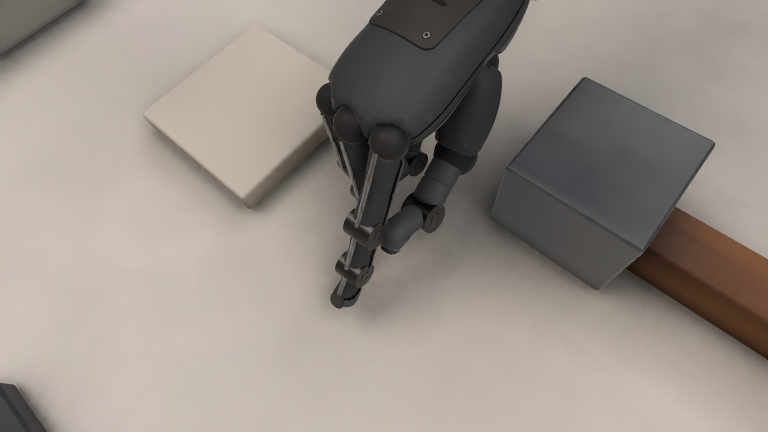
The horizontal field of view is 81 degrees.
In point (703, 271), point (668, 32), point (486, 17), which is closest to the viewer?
point (486, 17)

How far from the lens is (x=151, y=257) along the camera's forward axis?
23.4 cm

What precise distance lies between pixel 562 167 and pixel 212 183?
0.592ft

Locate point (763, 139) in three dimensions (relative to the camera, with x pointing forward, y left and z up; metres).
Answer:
(0.238, -0.199, 0.040)

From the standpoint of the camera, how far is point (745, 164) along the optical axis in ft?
0.761

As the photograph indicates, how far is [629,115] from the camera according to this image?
0.626 feet

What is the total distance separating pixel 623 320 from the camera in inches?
7.97

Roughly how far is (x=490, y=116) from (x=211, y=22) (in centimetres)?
22.8

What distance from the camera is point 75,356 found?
214 mm

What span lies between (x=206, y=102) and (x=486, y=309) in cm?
19.1

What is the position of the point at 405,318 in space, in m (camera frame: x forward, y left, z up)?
(0.210, -0.010, -0.048)

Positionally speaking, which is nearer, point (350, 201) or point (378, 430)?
point (378, 430)

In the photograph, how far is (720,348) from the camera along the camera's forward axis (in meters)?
0.194

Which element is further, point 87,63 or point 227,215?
point 87,63

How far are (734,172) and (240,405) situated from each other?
0.265 metres

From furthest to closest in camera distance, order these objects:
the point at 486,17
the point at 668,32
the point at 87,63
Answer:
the point at 87,63 > the point at 668,32 > the point at 486,17

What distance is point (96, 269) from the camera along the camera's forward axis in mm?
233

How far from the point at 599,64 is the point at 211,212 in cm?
23.8

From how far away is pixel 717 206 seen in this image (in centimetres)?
22.3

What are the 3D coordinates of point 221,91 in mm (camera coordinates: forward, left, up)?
(262, 94, 72)

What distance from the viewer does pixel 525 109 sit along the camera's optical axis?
0.258 metres

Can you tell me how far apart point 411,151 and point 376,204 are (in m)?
0.040

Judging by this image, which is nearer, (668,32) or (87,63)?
(668,32)
